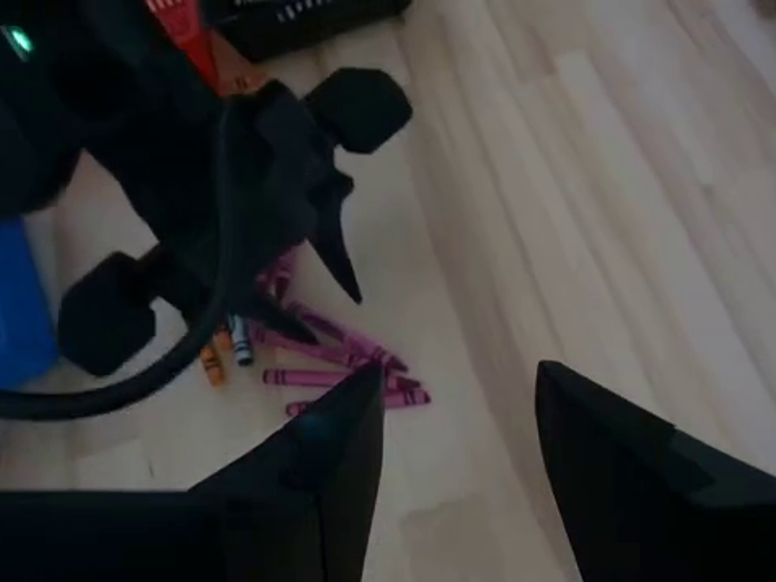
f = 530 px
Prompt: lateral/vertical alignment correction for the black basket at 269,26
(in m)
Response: left by 0.110 metres; up by 0.100 metres

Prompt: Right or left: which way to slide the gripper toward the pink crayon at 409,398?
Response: left

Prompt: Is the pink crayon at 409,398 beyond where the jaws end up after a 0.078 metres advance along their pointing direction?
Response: yes

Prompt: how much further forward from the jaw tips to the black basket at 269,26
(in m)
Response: 0.302 metres

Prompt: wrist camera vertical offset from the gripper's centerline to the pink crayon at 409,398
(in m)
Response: down by 0.103 metres

